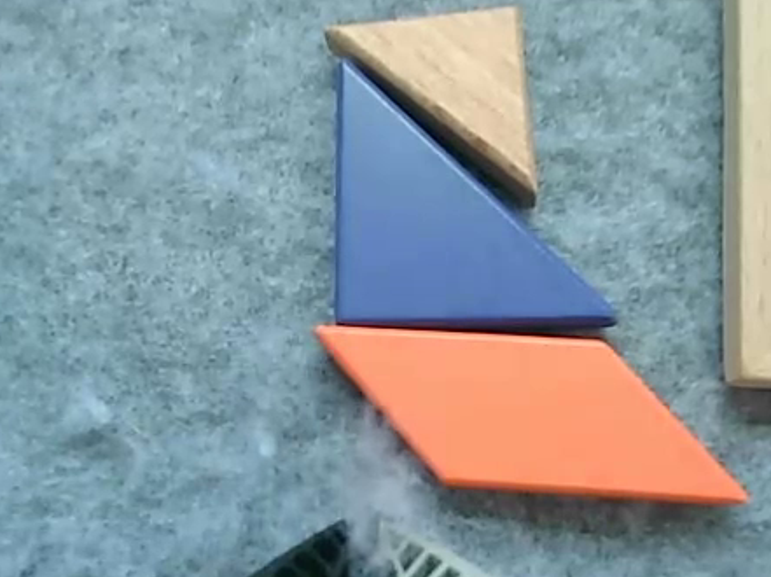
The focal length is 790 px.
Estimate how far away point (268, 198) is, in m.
0.14
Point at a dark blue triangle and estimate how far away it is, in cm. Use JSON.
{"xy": [427, 231], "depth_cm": 13.1}
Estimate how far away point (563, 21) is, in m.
0.14
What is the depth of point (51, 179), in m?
0.14
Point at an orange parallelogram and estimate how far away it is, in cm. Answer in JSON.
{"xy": [532, 415], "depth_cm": 12.5}
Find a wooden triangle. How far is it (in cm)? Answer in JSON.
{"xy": [453, 74], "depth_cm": 13.3}
